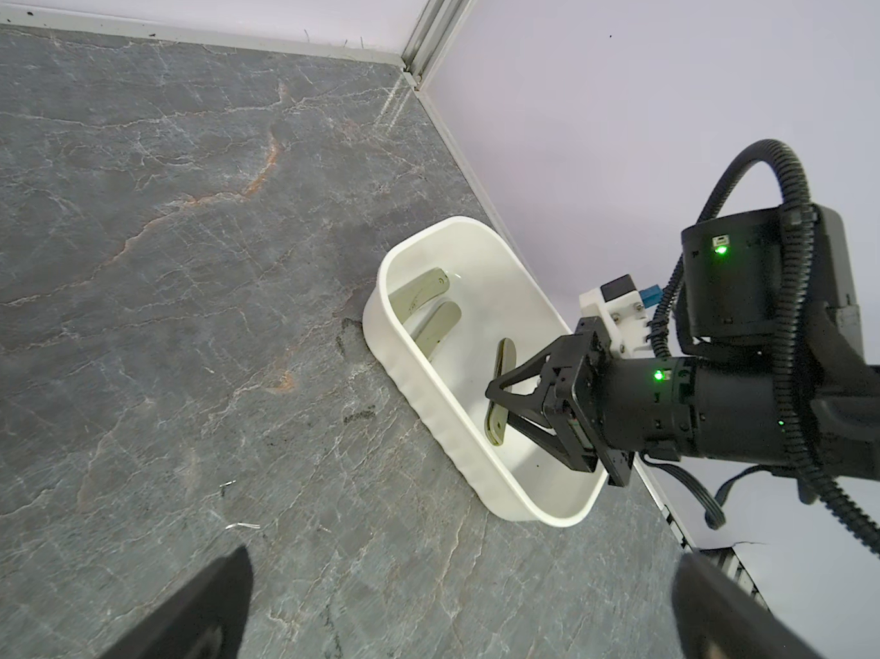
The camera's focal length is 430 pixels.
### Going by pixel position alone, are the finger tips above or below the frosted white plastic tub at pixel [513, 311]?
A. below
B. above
A. below

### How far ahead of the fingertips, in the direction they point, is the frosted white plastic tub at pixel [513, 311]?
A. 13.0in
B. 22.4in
A. 13.0in

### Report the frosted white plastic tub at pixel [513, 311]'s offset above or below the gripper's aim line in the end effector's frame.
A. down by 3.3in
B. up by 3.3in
A. down by 3.3in

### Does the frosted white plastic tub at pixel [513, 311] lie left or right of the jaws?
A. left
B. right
B. right

